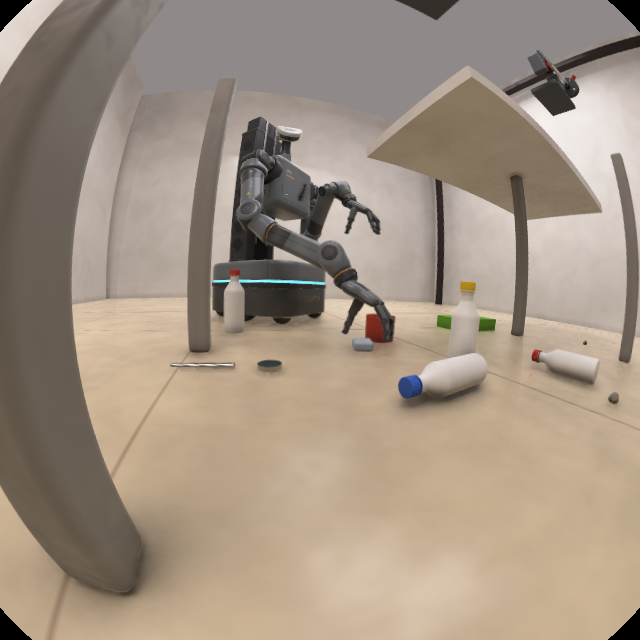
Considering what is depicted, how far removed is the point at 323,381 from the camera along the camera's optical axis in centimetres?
41.9

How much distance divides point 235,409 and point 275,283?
680 mm

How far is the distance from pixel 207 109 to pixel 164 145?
732 mm

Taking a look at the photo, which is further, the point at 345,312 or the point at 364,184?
the point at 364,184

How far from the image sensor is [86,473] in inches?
2.51

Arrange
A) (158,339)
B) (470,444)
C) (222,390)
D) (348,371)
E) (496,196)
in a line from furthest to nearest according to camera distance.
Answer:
(496,196) → (158,339) → (348,371) → (222,390) → (470,444)

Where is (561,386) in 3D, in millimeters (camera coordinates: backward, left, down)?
(-338, -471, 130)

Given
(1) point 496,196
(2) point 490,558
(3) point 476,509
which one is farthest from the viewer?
(1) point 496,196

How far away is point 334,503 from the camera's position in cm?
15.9

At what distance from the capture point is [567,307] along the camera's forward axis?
1.584 metres

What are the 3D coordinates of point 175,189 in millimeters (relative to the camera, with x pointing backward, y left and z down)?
(-2435, 1685, -1521)

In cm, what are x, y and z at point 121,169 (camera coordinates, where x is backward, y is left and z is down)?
(-215.0, 244.8, -185.6)

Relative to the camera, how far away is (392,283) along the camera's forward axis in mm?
3410

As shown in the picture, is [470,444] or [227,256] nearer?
[470,444]

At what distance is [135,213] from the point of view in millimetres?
2326

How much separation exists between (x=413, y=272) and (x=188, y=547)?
12.344 ft

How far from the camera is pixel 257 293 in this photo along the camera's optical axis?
37.43 inches

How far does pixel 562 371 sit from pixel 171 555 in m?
0.684

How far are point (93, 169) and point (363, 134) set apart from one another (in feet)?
11.108

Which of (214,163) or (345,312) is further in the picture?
(345,312)

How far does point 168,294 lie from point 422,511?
10.088ft

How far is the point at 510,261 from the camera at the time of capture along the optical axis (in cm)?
221.0

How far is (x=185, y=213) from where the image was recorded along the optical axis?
252.4cm
